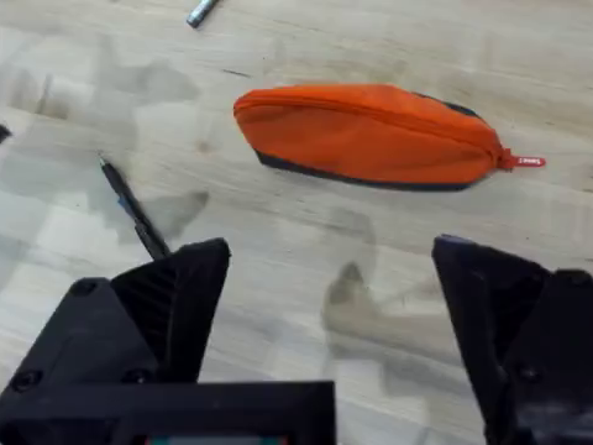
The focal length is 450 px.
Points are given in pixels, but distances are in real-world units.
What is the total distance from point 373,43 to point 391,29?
2.3 cm

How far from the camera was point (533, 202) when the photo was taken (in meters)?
0.397

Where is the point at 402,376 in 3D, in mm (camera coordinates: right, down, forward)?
(95, 139, 403)

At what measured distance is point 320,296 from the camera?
428 millimetres

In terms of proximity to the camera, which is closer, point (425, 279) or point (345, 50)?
point (425, 279)

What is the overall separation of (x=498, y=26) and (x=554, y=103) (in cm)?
9.3

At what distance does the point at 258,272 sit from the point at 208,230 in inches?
2.67

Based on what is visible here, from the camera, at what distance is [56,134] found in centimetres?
51.2

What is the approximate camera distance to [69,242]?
1.611ft

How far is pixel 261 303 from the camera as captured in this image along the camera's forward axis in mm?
439

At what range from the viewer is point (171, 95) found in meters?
0.489

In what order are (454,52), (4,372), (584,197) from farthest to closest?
(4,372) > (454,52) > (584,197)

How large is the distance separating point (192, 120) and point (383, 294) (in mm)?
265

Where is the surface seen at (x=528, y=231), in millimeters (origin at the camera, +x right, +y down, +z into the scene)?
(209, 8, 395)

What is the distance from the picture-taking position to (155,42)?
1.646ft

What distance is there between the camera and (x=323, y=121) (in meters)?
0.364

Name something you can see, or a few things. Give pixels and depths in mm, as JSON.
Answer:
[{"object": "bag", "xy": [373, 134], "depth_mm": 354}]

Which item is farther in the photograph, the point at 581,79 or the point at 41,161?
the point at 41,161
